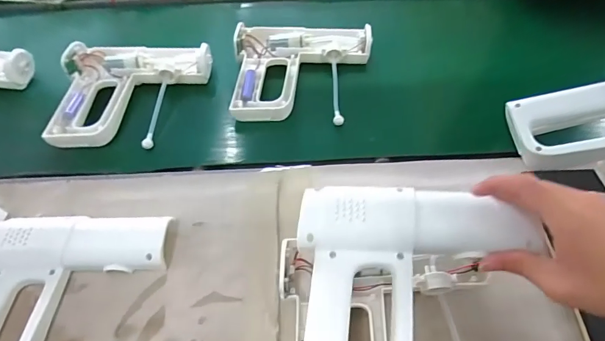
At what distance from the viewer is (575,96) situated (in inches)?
18.48

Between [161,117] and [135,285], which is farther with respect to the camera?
[161,117]

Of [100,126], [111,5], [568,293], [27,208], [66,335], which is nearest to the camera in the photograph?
[568,293]

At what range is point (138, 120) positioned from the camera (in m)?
0.58

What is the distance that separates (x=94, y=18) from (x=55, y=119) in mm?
289

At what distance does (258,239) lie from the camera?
18.04 inches

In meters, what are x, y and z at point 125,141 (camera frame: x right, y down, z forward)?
(-0.255, -0.042, 0.572)

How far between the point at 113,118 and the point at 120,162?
0.06 meters

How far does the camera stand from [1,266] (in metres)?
0.43

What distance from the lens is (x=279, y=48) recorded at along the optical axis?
2.076 feet

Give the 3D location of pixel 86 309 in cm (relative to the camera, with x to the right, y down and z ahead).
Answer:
(-23.0, 14.8, 42.2)

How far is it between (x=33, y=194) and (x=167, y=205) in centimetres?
17.0

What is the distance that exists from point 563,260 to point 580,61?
788mm

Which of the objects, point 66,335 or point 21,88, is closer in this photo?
point 66,335

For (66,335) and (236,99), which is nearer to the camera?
(66,335)

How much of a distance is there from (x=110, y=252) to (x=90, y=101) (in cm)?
25.9

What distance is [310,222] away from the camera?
349 millimetres

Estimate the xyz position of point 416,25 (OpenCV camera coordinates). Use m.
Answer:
(0.234, -0.296, 0.815)

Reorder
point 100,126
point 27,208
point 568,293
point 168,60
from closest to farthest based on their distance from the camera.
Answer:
point 568,293 < point 27,208 < point 100,126 < point 168,60

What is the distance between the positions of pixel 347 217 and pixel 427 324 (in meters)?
0.15

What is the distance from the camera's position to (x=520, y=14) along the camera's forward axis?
0.80 meters

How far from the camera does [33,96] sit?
0.62 meters

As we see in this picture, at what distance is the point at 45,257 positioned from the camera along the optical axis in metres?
0.43
